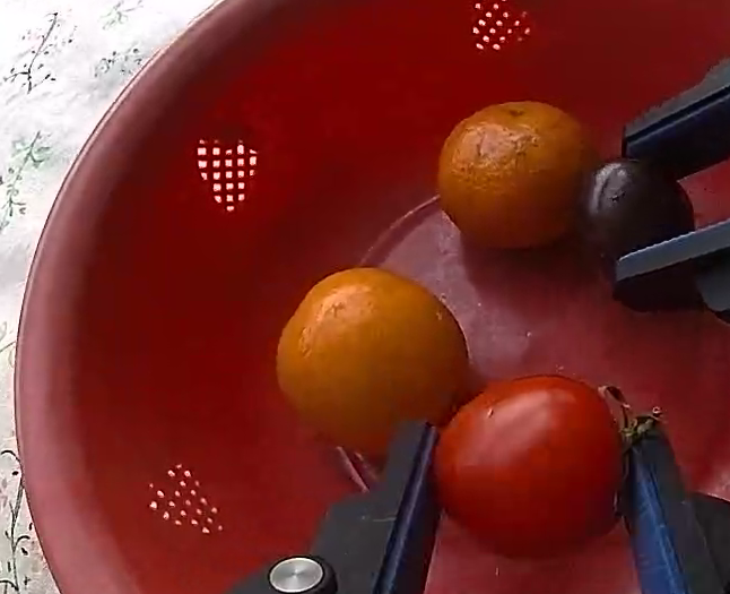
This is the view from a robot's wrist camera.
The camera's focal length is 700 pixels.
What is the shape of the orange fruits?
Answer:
Round and slightly flattened.
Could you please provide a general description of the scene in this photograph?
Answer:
A red plastic colander containing two orange citrus fruits, a red tomato and a small dark round fruit rests on a pale surface with a botanical pattern. One pair of gripper jaws is positioned around the tomato, and a second pair of jaws is positioned around the dark fruit.
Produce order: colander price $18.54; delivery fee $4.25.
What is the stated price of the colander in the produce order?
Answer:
The stated price of the colander is $18.54.
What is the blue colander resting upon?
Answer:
The colander is red; it rests on a pale, patterned surface.
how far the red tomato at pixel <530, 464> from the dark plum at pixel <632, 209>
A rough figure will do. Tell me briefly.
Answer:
Looks like 71 mm.
